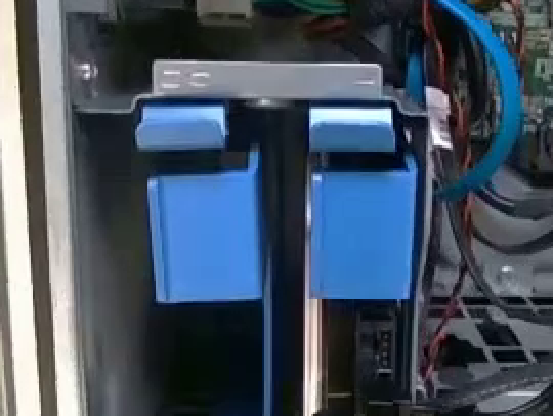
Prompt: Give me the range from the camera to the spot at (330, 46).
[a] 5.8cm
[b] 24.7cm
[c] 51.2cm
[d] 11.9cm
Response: [b]

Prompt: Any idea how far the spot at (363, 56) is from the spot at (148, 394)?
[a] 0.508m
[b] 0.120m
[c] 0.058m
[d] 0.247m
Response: [b]

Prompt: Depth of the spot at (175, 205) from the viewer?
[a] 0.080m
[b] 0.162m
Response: [b]

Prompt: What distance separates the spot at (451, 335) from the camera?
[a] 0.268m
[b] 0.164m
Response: [a]

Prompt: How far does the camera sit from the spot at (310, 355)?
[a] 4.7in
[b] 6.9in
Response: [b]

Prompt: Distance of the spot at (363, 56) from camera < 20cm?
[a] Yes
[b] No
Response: [b]

